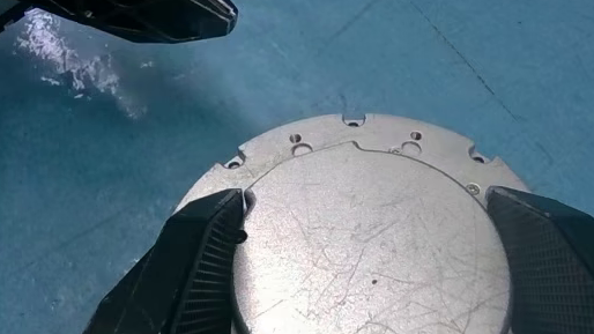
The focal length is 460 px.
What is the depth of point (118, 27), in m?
0.13
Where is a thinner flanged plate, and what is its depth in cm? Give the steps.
Location: (372, 281)
Opposite edges: (237, 255), (508, 283)
Apparent size = √((508 − 237)² + (283 − 255)²) = 272 px
True size ≈ 5.3 cm
Depth = focal length × true size ÷ apparent size = 460 × 5.3 ÷ 272 = 9.0 cm
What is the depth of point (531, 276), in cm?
8.4
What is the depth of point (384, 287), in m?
0.09
